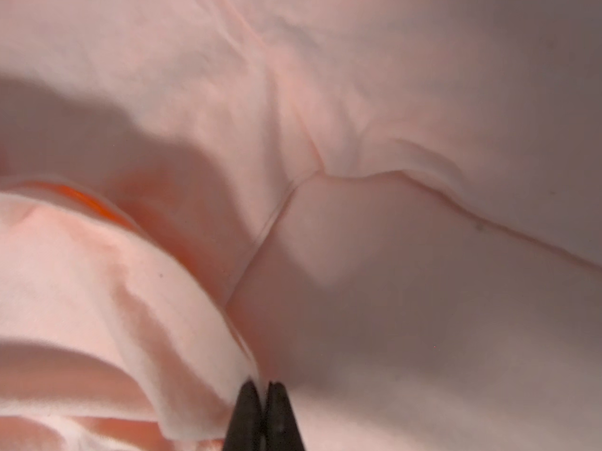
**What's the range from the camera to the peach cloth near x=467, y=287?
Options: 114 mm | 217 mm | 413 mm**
114 mm

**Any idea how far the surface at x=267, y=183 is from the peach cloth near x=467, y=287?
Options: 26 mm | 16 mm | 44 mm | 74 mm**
74 mm

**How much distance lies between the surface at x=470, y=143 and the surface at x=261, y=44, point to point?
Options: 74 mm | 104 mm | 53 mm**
74 mm

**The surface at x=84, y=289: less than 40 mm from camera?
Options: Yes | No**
No

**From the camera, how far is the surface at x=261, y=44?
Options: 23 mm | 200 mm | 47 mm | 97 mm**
97 mm

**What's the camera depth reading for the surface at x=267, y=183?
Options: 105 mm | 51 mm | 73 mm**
105 mm

